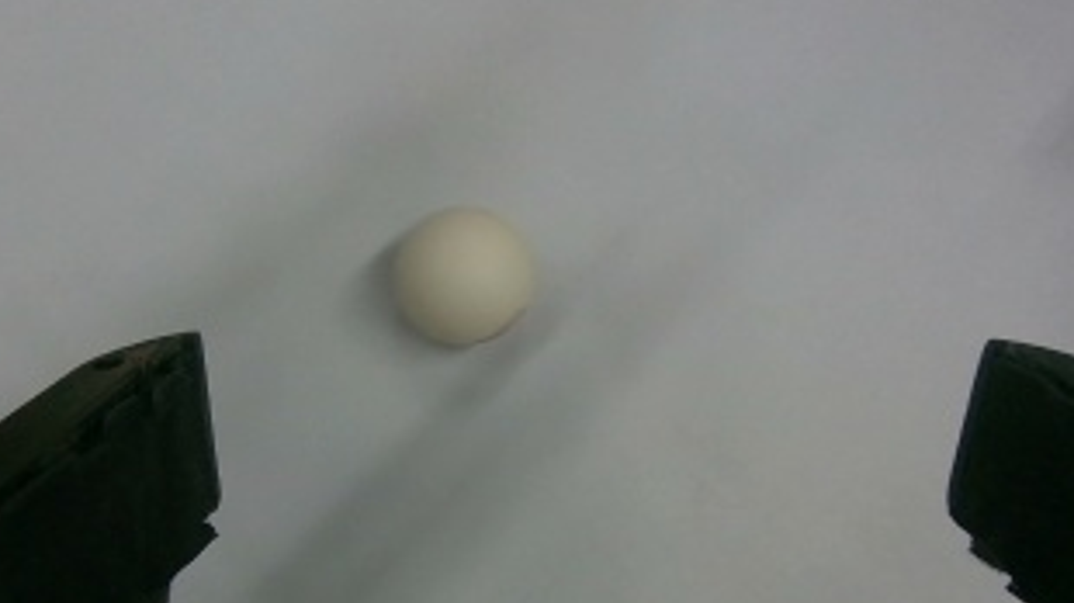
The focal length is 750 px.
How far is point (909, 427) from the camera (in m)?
0.24
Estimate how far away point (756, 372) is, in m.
0.24
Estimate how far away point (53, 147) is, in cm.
23.8
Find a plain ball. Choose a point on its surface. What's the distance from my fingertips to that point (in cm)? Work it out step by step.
Where the fingertips would meet: pixel (576, 386), depth ≈ 11.4 cm
Plain ball: pixel (465, 258), depth ≈ 20.4 cm
Ahead = object depth - fingertip depth = 20.4 - 11.4 = 9.0 cm
Right of the fingertips ≈ -2.2 cm
Down from the fingertips ≈ -2.9 cm
Total distance = √(ahead² + right² + down²) = √(9.0² + (-2.2)² + (-2.9)²) = 9.7 cm
